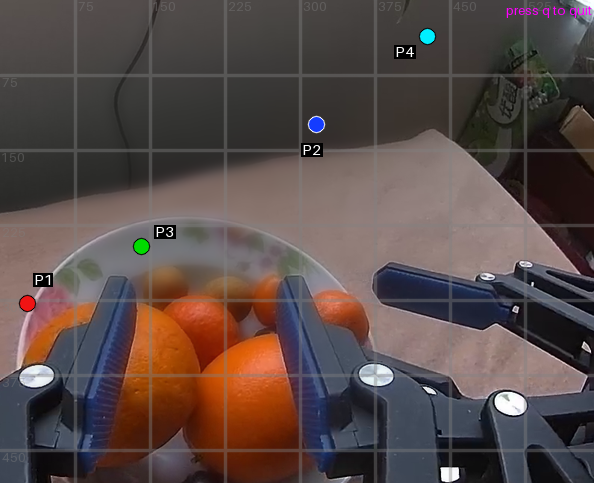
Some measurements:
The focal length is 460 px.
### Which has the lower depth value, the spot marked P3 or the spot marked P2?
spot marked P3

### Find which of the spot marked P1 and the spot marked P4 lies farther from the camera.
spot marked P4

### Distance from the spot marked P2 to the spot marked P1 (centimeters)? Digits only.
44.5

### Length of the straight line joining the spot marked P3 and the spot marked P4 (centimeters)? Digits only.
53.1

